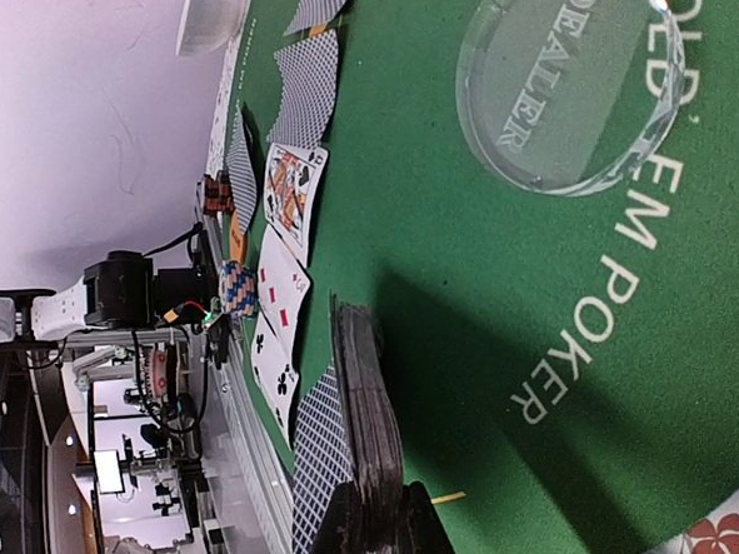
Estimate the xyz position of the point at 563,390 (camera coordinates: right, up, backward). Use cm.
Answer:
(4.5, -2.6, -9.0)

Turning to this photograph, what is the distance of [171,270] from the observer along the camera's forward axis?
1.517ft

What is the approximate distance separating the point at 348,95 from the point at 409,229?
0.256 ft

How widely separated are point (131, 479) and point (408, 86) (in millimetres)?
3782

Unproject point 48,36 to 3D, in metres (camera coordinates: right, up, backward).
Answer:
(-0.427, 0.319, -0.391)

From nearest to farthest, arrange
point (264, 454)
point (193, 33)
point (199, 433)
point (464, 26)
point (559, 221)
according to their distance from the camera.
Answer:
point (559, 221) < point (464, 26) < point (264, 454) < point (193, 33) < point (199, 433)

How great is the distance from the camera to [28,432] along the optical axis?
358.6cm

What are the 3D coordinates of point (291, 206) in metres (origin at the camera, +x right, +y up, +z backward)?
(-0.042, 0.038, -0.226)

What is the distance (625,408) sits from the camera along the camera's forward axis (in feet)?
0.247

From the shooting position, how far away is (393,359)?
0.500 ft

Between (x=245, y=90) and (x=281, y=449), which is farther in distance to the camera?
(x=245, y=90)

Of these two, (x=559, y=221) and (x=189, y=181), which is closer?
(x=559, y=221)

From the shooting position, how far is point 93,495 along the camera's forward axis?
2721mm

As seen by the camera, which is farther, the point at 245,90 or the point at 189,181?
the point at 189,181

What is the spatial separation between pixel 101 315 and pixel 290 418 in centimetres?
28.6

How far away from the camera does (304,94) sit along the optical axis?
224 mm

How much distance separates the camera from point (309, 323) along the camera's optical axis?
22.0 cm

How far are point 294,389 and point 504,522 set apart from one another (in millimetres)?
156

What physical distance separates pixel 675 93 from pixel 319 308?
0.576ft

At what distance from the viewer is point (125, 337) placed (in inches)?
27.70

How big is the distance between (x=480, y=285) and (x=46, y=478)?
5.405 m

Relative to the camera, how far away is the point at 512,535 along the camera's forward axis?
0.101 metres

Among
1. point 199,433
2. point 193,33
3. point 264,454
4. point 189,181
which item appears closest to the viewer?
point 264,454
